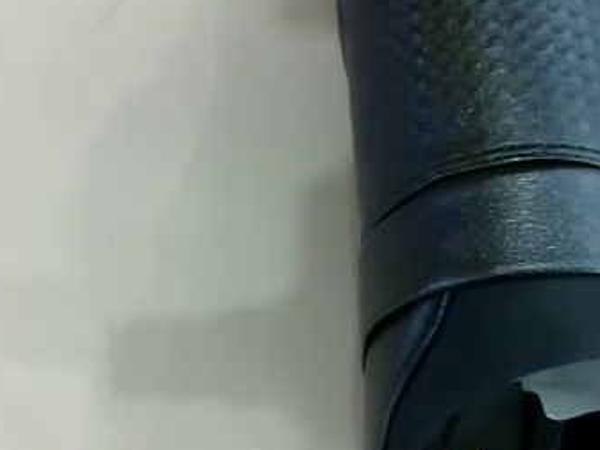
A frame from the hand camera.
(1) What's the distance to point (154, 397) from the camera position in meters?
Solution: 0.211 m.
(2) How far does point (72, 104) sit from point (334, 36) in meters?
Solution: 0.083 m.
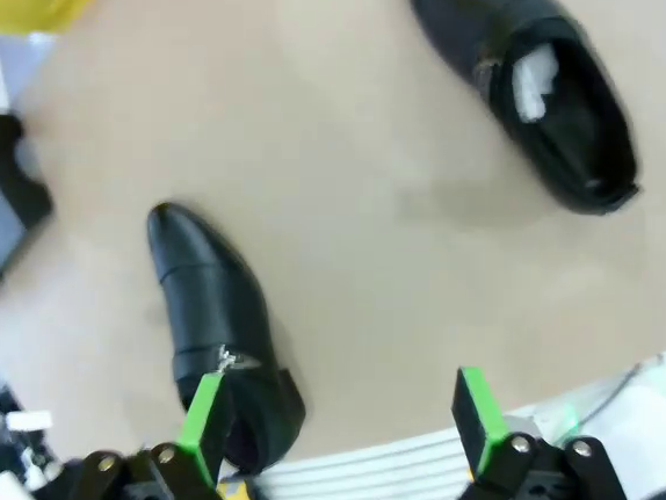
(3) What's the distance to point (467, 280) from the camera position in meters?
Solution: 0.341 m.
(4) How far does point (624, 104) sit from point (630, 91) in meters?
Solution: 0.013 m.
